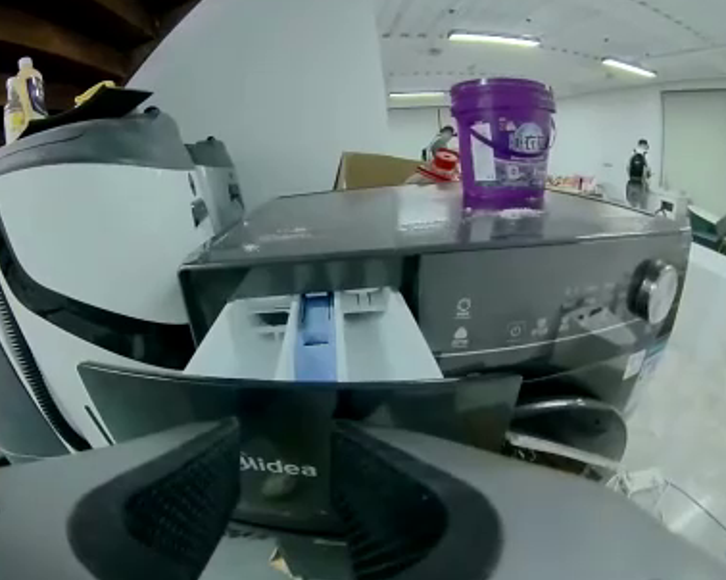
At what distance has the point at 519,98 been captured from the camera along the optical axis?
0.354 m

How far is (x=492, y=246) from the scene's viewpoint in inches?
8.78

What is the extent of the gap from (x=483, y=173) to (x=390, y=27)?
413.2cm

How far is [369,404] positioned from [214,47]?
183.2 cm

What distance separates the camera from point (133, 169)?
329 millimetres

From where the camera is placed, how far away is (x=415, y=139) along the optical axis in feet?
17.396

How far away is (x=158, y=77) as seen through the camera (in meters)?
1.092

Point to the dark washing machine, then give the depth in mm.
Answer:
(540, 304), 245 mm

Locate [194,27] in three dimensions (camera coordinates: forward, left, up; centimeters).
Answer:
(104.7, 80.2, 143.3)

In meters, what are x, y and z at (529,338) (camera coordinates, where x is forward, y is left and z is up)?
(0.256, -0.150, -0.043)

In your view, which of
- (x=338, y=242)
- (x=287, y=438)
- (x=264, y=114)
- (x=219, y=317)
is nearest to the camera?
(x=287, y=438)

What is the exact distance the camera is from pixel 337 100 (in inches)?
55.18

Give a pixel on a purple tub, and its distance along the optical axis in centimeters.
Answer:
(502, 145), 39.0 centimeters

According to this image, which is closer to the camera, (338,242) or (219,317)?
(219,317)

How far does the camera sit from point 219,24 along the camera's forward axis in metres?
1.079

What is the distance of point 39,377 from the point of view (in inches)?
11.45

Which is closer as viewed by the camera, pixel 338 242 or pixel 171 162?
pixel 338 242

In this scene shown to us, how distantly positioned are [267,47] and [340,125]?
0.585m

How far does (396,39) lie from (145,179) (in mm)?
4559
